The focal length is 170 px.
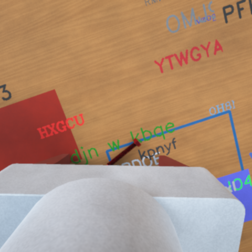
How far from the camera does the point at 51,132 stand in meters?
0.16

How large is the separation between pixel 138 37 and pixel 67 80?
72 millimetres

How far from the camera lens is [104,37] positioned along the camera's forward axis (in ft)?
0.48

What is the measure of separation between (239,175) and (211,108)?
7.4 cm

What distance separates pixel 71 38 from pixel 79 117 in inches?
2.67

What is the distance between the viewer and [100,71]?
0.15 metres

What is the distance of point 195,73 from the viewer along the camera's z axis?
154 mm

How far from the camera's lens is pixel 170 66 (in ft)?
0.50

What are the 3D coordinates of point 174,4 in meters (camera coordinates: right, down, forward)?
(0.040, -0.102, 0.143)

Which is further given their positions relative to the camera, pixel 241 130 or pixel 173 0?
pixel 241 130

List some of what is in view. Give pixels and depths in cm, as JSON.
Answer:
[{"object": "bolt", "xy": [124, 152], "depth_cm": 15.8}]

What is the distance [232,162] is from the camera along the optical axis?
0.17 meters

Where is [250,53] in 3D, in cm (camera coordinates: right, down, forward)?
(11.0, -6.4, 15.2)

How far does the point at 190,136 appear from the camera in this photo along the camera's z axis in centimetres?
16.4

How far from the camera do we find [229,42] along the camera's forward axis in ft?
0.49
